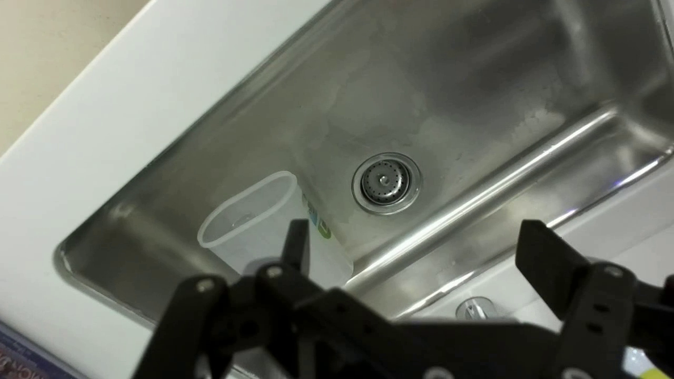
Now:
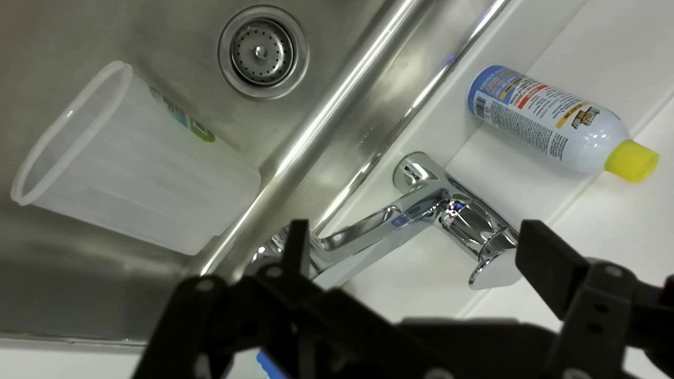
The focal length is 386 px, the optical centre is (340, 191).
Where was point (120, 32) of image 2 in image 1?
[296, 150]
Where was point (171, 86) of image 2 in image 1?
[314, 188]
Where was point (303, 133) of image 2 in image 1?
[396, 246]
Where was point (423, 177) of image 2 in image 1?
hidden
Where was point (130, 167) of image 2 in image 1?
[272, 244]
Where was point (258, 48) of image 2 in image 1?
[383, 177]
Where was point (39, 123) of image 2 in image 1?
[226, 192]
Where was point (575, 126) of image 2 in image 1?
hidden
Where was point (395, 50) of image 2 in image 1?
[490, 206]
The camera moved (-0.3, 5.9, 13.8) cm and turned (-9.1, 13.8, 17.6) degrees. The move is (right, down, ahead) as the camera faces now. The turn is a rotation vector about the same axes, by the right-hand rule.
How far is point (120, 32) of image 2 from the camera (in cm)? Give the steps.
Match in image 1: (296, 150)
Lens distortion: small
Corrected for the turn = (296, 150) rotated by (9.1, -13.8, -17.6) degrees = (174, 114)
Shift in y = 114 - 32 = 82 px
Pixels from centre = 114 - 191 = -77 px
Depth = (focal length · move down - pixels from centre · move ahead) / shift = (386 · 5.9 - (-77) · 13.8) / 82 = (2277.4 - (-1062.6)) / 82 = 3340 / 82 = 40.7 cm
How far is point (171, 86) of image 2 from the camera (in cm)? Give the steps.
Match in image 1: (314, 188)
Lens distortion: small
Corrected for the turn = (314, 188) rotated by (9.1, -13.8, -17.6) degrees = (208, 149)
Shift in y = 149 - 86 = 63 px
Pixels from centre = 149 - 191 = -42 px
Depth = (focal length · move down - pixels from centre · move ahead) / shift = (386 · 5.9 - (-42) · 13.8) / 63 = (2277.4 - (-579.6)) / 63 = 2857 / 63 = 45.3 cm
